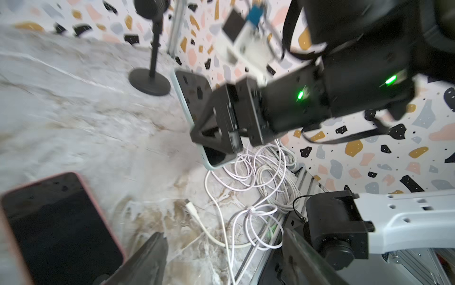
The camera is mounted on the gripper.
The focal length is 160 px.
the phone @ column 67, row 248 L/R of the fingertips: Left
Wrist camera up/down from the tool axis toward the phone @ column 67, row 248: Down
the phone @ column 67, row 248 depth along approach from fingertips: 1.9 in
